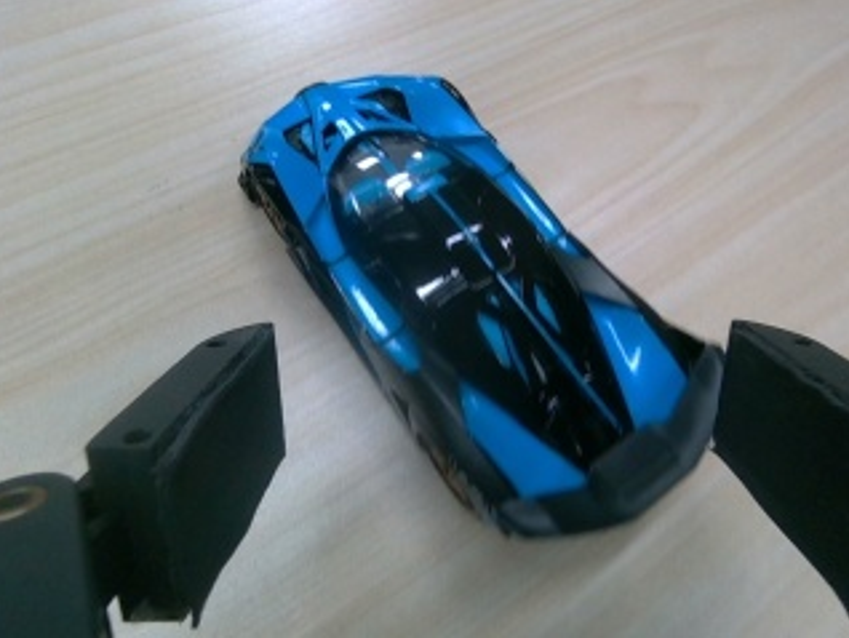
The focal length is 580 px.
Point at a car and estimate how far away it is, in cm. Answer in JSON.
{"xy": [551, 391], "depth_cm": 13.4}
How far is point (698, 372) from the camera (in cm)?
13.7
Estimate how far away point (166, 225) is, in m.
0.174
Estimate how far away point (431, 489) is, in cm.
15.2
